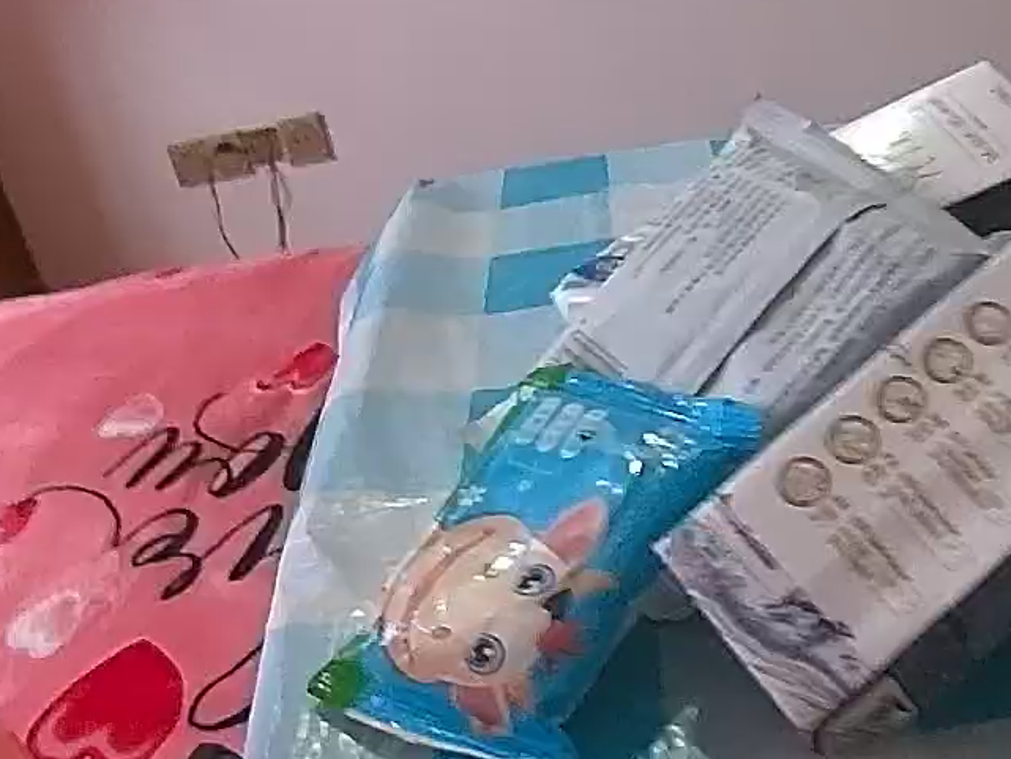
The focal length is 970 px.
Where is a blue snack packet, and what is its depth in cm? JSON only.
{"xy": [505, 611], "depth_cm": 21.3}
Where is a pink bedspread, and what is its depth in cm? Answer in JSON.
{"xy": [76, 475], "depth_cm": 55.3}
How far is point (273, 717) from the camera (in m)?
0.231
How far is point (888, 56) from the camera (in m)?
1.407
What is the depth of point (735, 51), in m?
1.431
